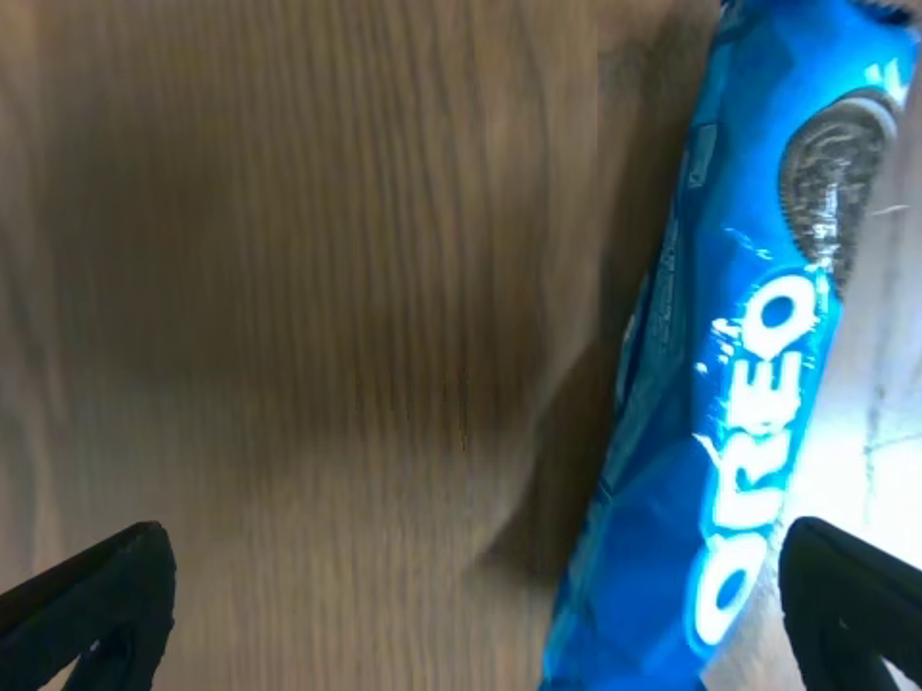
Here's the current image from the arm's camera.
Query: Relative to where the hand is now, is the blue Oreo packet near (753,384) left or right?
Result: Right
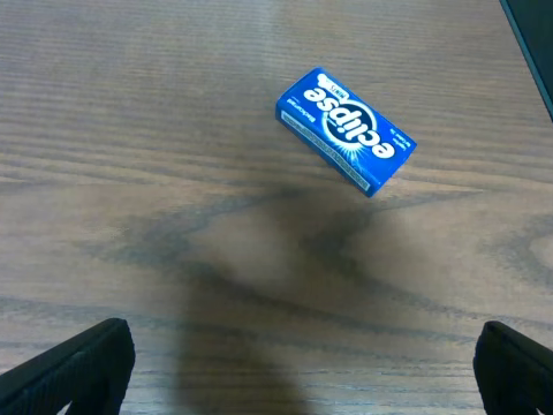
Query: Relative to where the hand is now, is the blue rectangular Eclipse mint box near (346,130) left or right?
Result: Right
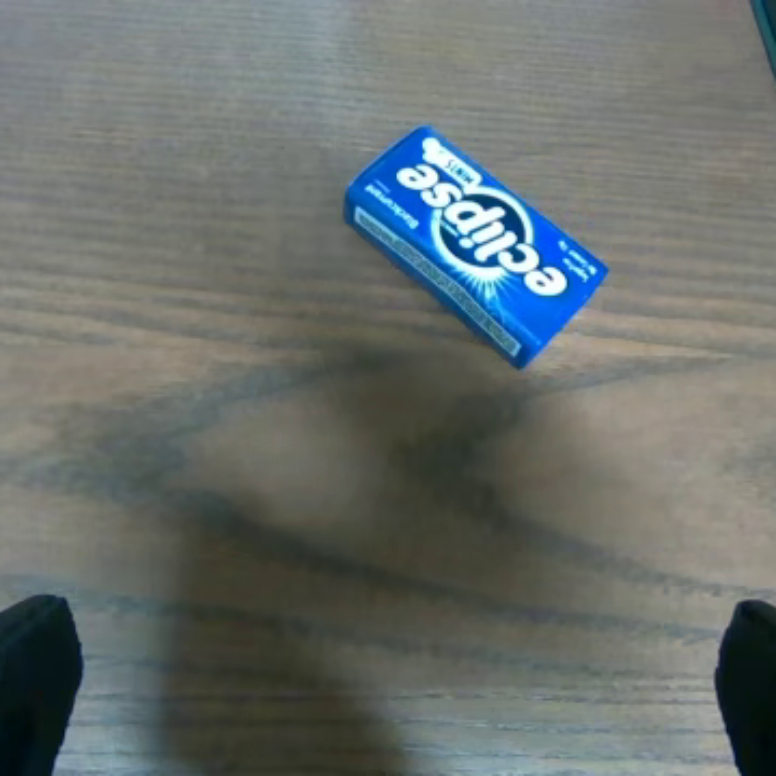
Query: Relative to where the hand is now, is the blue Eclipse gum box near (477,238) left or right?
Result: Right
